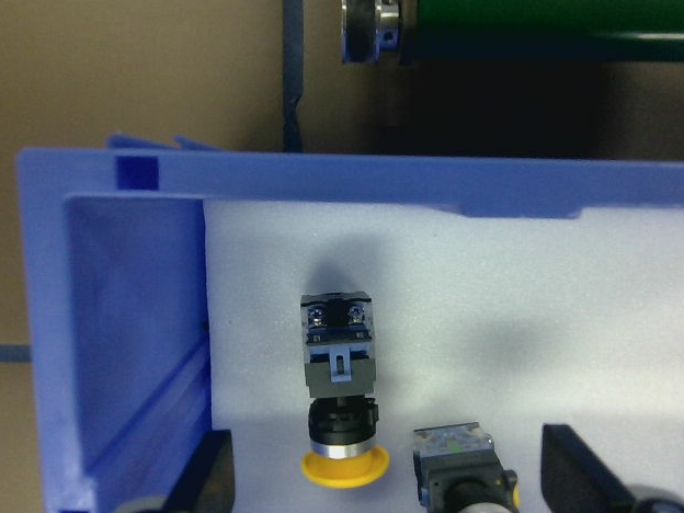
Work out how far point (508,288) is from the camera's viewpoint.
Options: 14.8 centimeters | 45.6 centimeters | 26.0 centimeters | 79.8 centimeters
26.0 centimeters

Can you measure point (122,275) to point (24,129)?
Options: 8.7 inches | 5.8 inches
5.8 inches

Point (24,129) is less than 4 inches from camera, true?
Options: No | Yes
No

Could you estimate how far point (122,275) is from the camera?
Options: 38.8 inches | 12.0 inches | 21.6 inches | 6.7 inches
6.7 inches

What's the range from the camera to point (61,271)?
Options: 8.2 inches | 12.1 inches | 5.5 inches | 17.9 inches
5.5 inches

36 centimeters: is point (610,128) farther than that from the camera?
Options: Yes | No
No

